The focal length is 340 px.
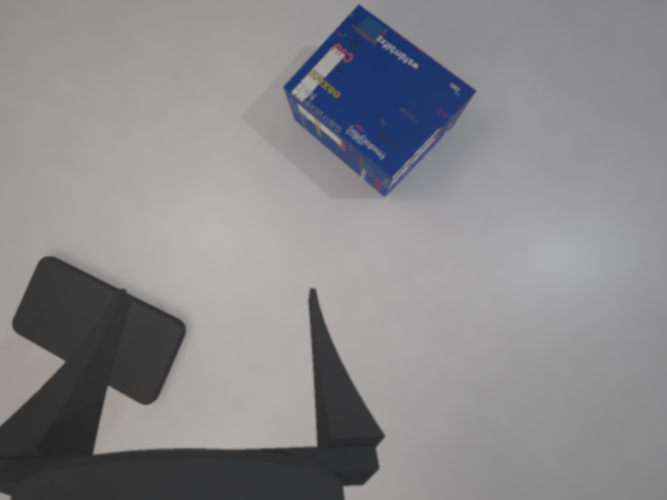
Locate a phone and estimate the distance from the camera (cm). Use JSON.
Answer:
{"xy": [75, 309], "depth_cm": 27.1}

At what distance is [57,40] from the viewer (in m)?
0.31

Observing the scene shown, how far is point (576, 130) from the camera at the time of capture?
27.6 centimetres

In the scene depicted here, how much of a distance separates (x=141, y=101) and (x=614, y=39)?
391 mm

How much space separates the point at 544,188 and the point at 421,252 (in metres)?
0.10

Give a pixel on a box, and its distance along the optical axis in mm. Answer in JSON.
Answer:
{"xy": [375, 99], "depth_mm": 231}

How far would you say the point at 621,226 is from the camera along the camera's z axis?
0.879 ft

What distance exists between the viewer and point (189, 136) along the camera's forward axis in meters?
0.29

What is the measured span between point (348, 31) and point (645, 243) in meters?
0.26

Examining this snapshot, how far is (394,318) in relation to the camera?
268 millimetres

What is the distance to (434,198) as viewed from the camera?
276mm

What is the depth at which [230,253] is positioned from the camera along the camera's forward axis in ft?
0.91

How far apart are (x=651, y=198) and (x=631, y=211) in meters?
0.02

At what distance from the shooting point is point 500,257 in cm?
26.9

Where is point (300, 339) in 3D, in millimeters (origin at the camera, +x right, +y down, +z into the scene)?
(-28, 72, 269)

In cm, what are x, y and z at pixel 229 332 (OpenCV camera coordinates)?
(-8.8, 7.0, 27.2)
